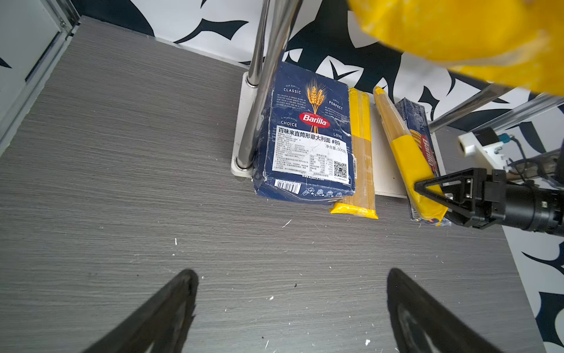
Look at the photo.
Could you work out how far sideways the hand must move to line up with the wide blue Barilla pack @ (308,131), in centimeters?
Right 3.2 centimeters.
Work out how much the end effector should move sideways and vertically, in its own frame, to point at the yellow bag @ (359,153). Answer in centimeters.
Right 13.6 centimeters, then down 5.3 centimeters.
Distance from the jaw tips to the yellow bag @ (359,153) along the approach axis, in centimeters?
28.2 centimeters.
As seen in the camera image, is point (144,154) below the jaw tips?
No.
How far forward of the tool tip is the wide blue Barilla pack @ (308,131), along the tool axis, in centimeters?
22.6 centimeters.
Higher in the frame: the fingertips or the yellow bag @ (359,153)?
The yellow bag @ (359,153).
